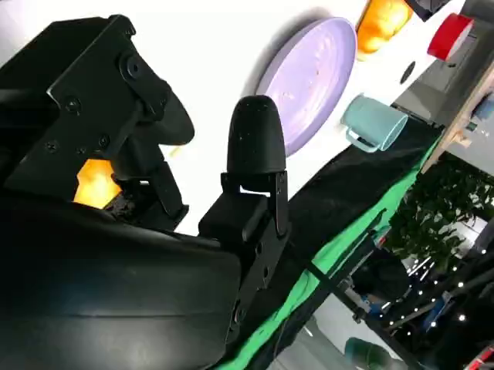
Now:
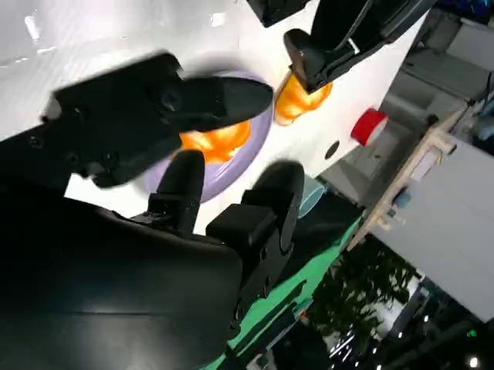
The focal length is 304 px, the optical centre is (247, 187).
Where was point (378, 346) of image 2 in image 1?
[459, 264]
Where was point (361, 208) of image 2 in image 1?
[440, 127]
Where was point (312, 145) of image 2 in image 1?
[388, 74]
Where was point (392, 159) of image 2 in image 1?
[471, 64]
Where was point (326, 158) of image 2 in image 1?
[401, 83]
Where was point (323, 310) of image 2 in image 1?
[398, 235]
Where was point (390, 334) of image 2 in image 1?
[472, 252]
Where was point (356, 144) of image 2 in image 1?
[434, 59]
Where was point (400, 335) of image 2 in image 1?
[483, 252]
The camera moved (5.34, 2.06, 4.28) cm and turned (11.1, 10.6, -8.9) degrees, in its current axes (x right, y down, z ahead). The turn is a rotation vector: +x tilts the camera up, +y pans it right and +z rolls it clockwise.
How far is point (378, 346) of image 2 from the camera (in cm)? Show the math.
Match in image 1: (459, 264)
Lens distortion: small
With the camera's turn undone = (459, 264) rotated by (-11.1, -10.6, 8.9) degrees = (379, 347)
Disparity in x = 379 - 378 = 1 px, too small to triangulate
Depth by eye ≈ 502.3 cm
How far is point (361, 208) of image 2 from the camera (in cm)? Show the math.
Match in image 1: (440, 127)
Lens distortion: small
With the camera's turn undone = (440, 127) rotated by (-11.1, -10.6, 8.9) degrees = (369, 213)
Disparity in x = 369 - 361 = 8 px, too small to triangulate
Depth by eye ≈ 115.6 cm
